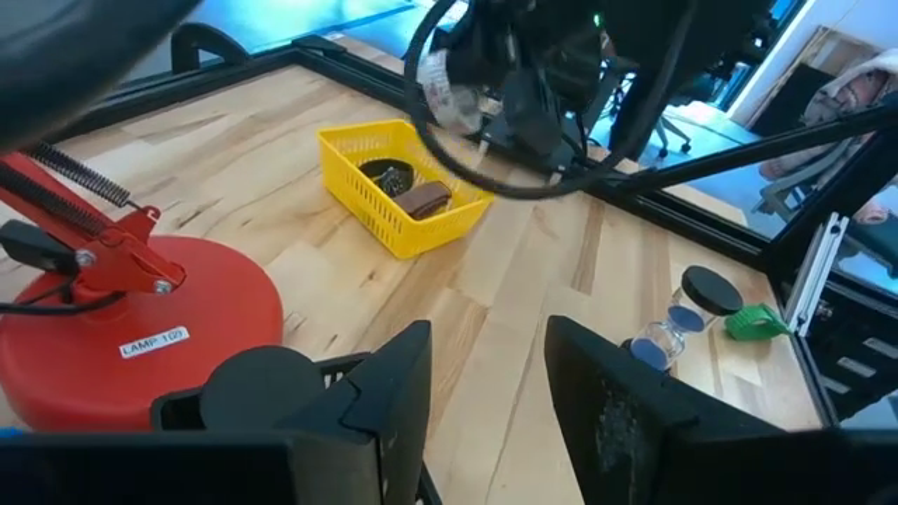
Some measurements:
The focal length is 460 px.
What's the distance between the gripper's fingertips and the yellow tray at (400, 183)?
~372 mm
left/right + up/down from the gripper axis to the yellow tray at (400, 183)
left by 64 mm, then down by 32 mm
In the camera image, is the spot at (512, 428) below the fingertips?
yes
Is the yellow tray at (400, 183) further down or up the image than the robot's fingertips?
up
